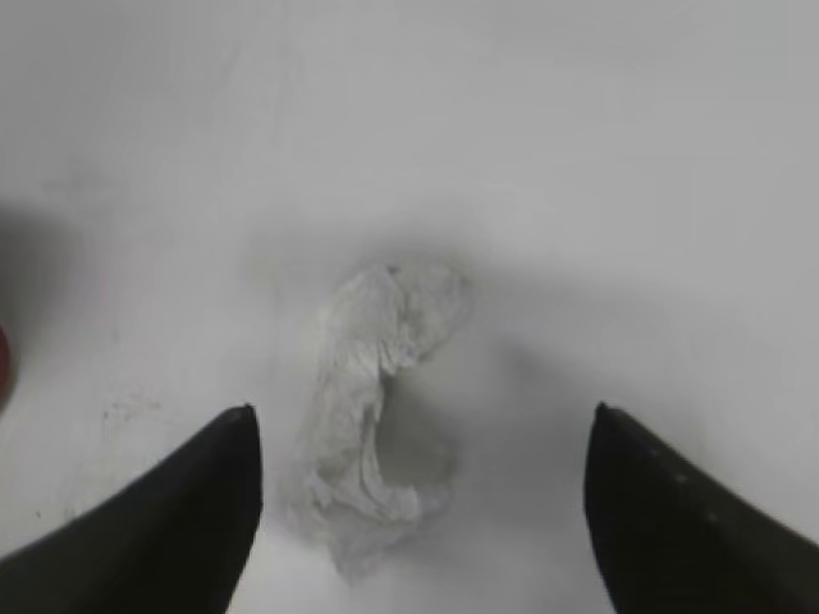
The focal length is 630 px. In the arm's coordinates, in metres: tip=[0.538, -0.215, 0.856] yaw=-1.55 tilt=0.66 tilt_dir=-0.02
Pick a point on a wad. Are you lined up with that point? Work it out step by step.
Wad: pixel (374, 415)
Spot straight below the gripper: (405, 464)
Gap right in the picture ≈ -0.012 m
Gap up in the picture ≈ 0.016 m
Picture right, in the arm's axes = (cos(yaw), sin(yaw)) = (cos(-1.55), sin(-1.55)) = (0.021, -1.000)
Picture up, in the arm's axes = (-sin(yaw), cos(yaw)) = (1.000, 0.021)
Move = gap right * picture right + gap up * picture up = -0.012 * (0.021, -1.000) + 0.016 * (1.000, 0.021) = (0.016, 0.012) m
Target = tip + move = (0.538, -0.215) + (0.016, 0.012) = (0.554, -0.203) m
Length of the move = sqrt(0.016^2 + 0.012^2) = 0.02000 m
Lined up (within 0.02 m)? 0.02000 >= 0.02, so no
